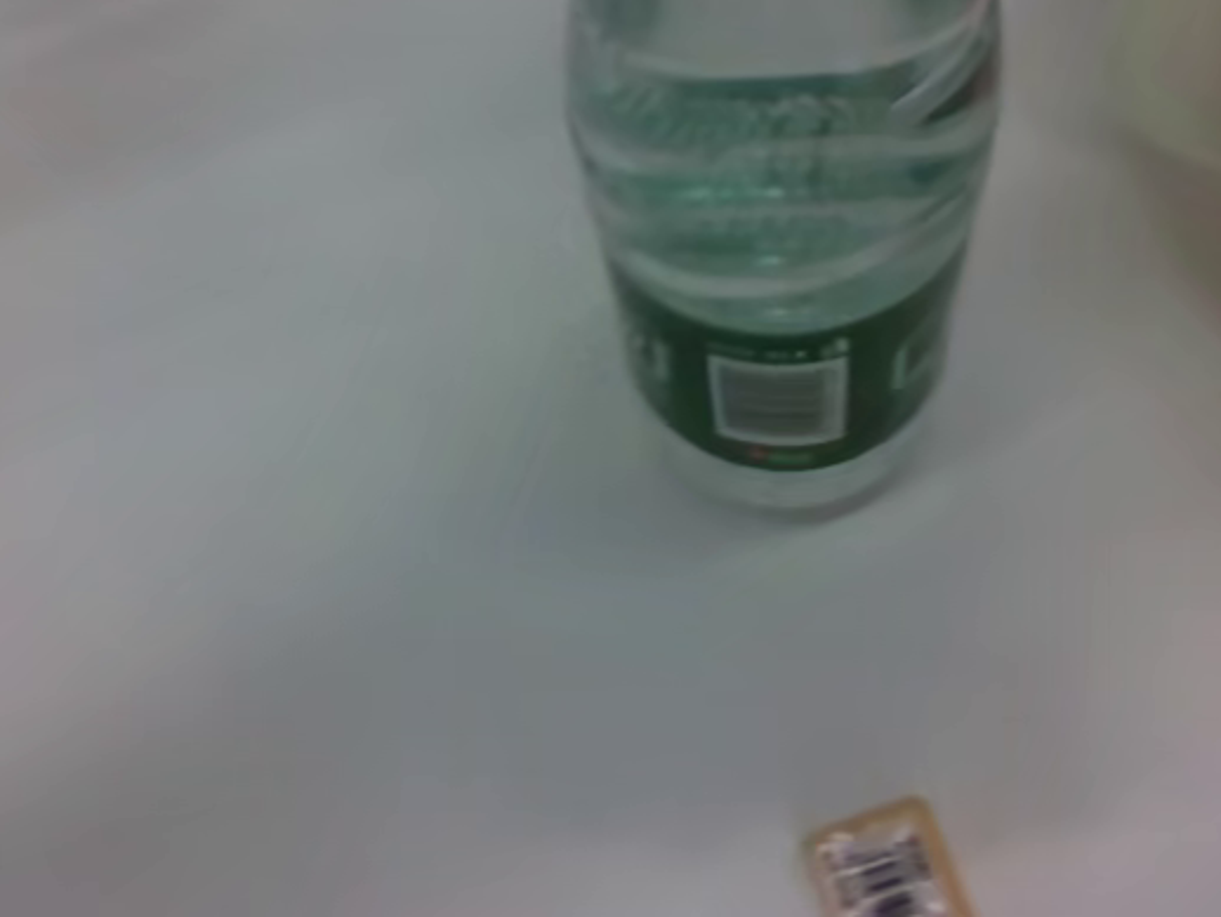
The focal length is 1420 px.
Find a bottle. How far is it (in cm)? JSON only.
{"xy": [788, 163], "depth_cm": 17.7}
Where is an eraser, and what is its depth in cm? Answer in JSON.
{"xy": [878, 866], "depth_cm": 23.1}
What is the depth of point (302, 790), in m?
0.261
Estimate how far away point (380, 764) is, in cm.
26.1
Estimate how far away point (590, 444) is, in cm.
28.4
